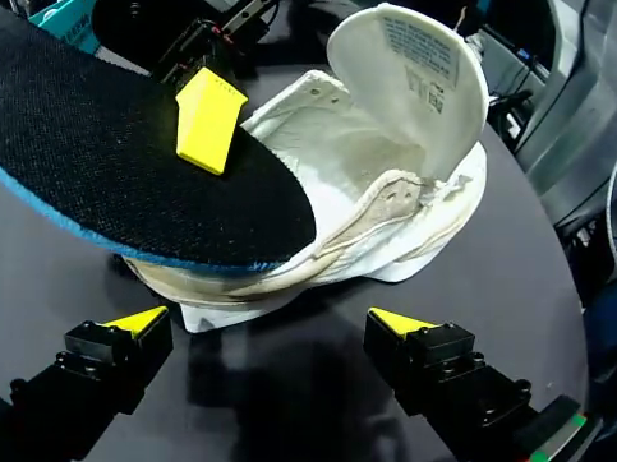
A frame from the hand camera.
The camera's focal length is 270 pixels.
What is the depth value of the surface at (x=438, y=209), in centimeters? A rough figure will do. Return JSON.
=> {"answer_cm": 16}
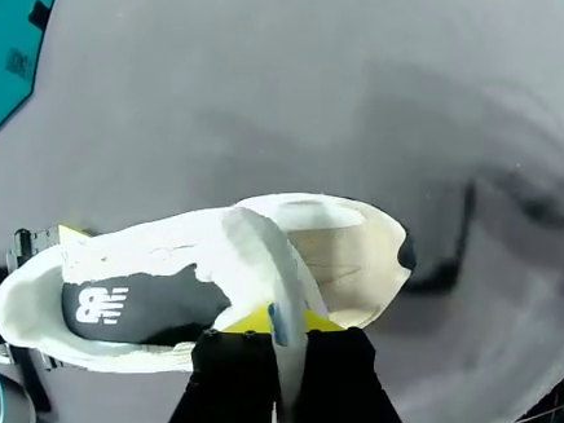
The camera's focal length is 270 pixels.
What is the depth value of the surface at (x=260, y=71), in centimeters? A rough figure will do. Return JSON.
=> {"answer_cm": 21}
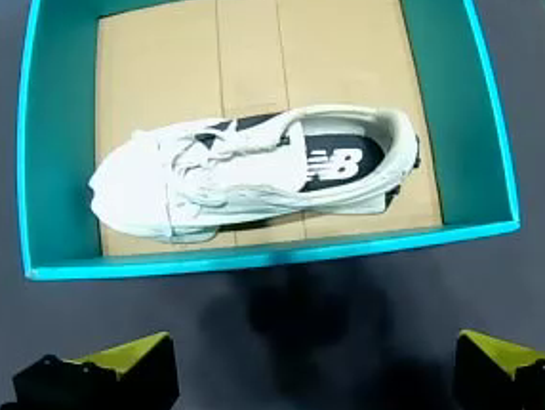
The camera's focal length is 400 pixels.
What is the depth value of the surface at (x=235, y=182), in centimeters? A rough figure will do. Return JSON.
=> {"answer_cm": 30}
